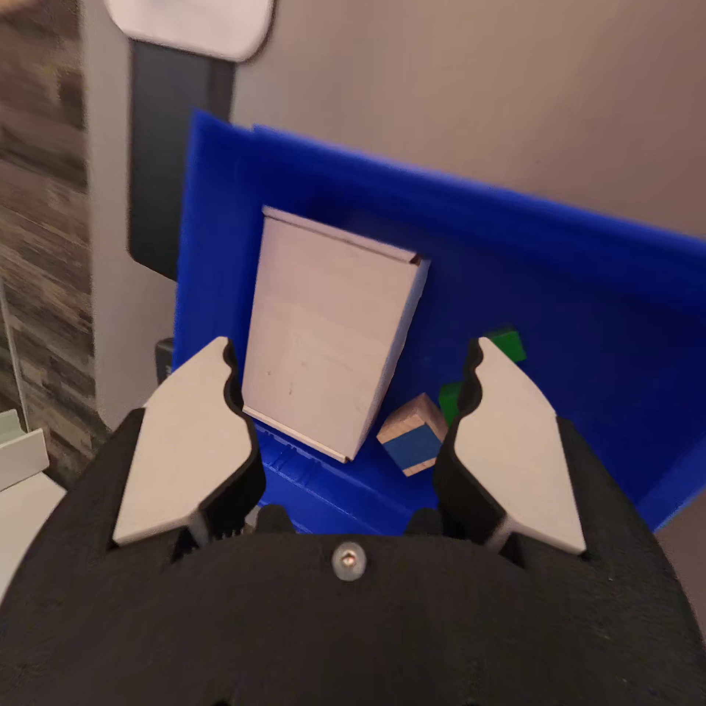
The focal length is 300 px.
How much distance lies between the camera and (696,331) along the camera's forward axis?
0.169 meters

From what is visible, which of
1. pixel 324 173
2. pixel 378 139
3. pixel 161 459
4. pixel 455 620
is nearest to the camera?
pixel 455 620

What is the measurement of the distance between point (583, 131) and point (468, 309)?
0.371ft

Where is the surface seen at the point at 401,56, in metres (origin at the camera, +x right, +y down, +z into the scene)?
(0.031, -0.187, 0.187)

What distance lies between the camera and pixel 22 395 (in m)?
2.278

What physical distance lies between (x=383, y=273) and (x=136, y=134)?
0.291 metres

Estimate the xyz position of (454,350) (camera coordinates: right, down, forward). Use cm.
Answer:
(7.6, -0.2, 22.3)

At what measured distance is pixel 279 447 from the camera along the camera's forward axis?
0.240 meters

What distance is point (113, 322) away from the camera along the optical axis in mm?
369

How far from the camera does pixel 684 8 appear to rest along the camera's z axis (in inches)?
5.54

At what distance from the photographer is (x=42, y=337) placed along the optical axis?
189.7 cm

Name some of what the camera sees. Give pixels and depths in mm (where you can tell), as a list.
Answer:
- shut white mailer box (324,332): 198 mm
- blue bin (496,244)

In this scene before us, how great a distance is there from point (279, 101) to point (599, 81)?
202 mm

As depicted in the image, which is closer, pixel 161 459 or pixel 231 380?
pixel 161 459

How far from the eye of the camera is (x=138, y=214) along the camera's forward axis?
30.5cm

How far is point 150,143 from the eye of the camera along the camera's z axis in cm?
27.5

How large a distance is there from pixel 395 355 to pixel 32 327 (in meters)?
2.705

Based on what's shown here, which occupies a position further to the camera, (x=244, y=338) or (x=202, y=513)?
(x=244, y=338)
